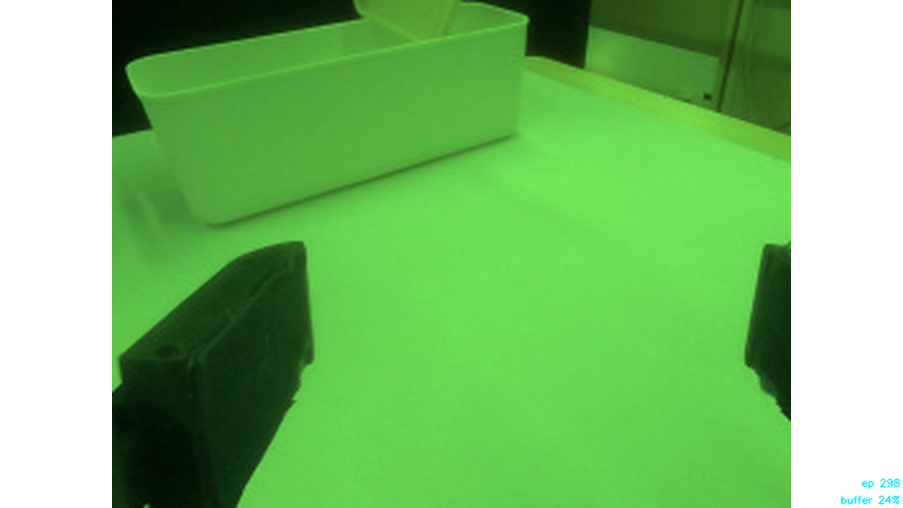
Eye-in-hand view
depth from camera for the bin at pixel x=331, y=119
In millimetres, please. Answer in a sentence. I'd say 368 millimeters.
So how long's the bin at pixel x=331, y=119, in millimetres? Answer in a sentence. It comes to about 254 millimeters.
